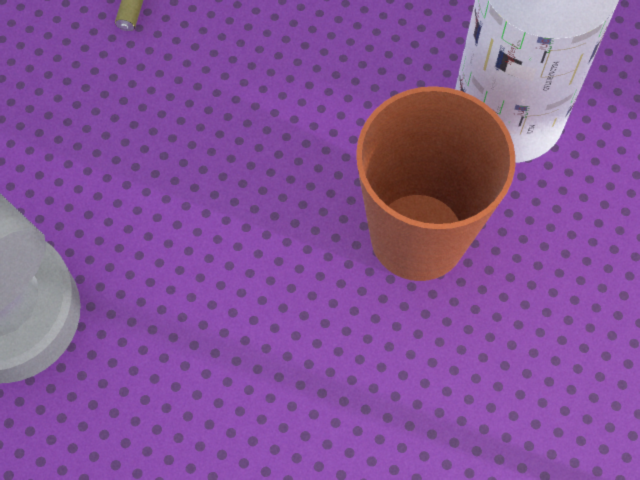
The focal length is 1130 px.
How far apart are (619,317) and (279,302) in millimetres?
212

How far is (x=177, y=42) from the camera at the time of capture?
2.550 feet

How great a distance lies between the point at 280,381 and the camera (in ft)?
2.250

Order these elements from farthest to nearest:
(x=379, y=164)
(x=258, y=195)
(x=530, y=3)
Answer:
(x=258, y=195)
(x=379, y=164)
(x=530, y=3)

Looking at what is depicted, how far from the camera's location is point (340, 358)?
2.269 ft

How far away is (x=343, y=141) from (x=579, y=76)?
166mm

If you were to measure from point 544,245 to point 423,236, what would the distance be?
13.6 cm

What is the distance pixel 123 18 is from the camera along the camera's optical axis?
30.21 inches

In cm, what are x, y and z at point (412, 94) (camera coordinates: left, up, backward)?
(-5.2, 8.1, -63.2)

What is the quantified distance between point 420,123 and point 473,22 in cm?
6.6

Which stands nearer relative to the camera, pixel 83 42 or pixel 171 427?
pixel 171 427

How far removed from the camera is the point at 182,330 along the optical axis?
0.698 m

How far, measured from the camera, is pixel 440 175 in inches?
27.72

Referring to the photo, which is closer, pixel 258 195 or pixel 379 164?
pixel 379 164

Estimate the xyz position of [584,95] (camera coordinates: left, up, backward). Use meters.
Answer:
(-0.179, 0.098, -0.762)

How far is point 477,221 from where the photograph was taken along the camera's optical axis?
0.605 metres

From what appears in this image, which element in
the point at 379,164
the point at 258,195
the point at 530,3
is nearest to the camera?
the point at 530,3

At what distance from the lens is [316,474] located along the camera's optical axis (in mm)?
664

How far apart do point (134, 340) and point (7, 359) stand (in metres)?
0.079

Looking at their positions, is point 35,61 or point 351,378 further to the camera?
point 35,61

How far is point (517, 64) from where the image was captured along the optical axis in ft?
2.084

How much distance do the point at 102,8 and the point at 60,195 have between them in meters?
0.144

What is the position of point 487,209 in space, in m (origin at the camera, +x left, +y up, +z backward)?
(-0.090, 0.016, -0.604)
